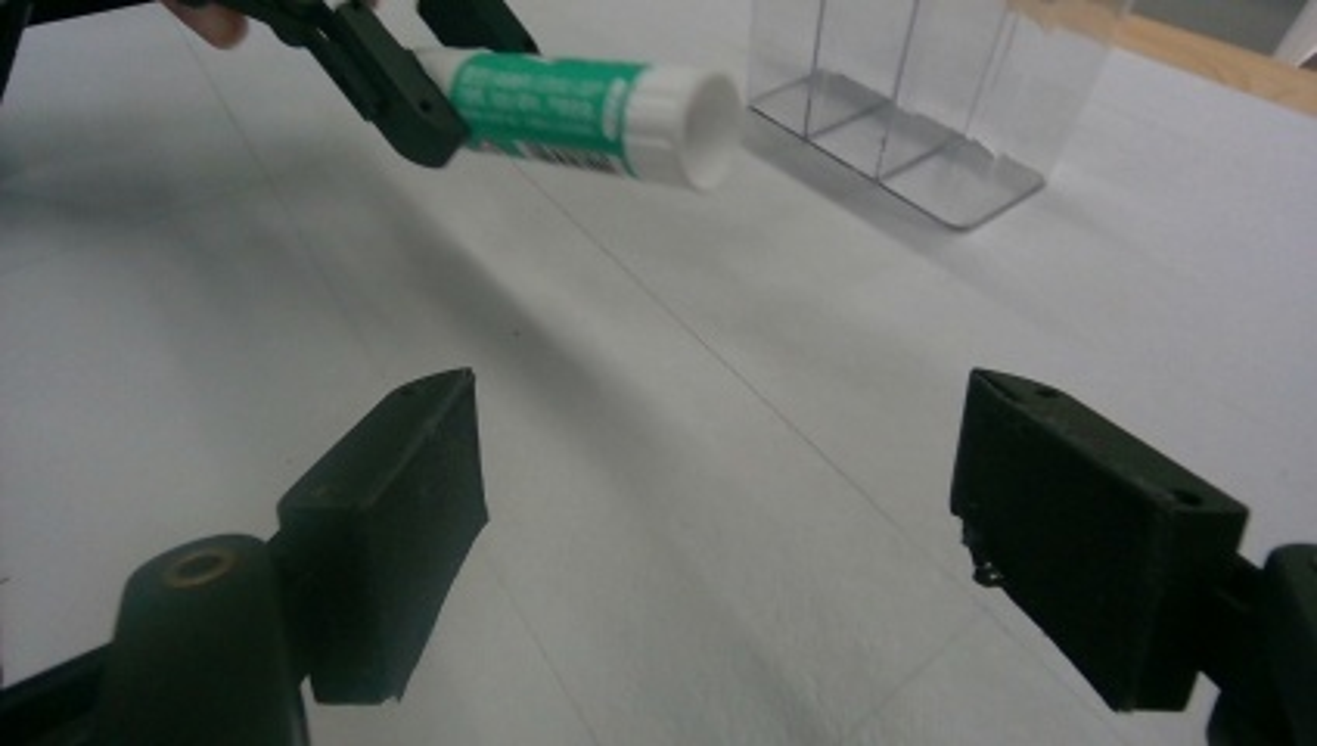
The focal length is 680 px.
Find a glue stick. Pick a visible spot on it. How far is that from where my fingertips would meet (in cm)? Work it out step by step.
Where the fingertips would meet: pixel (710, 411), depth ≈ 11.2 cm
Glue stick: pixel (632, 119), depth ≈ 15.1 cm
Forward = object depth - fingertip depth = 15.1 - 11.2 = 3.9 cm
Right of the fingertips ≈ -1.4 cm
Down from the fingertips ≈ -6.3 cm
Total distance = sqrt(forward^2 + right^2 + down^2) = sqrt(3.9^2 + (-1.4)^2 + (-6.3)^2) = 7.5 cm
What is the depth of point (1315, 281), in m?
0.235
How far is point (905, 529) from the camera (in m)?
0.180
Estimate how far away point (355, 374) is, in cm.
22.1
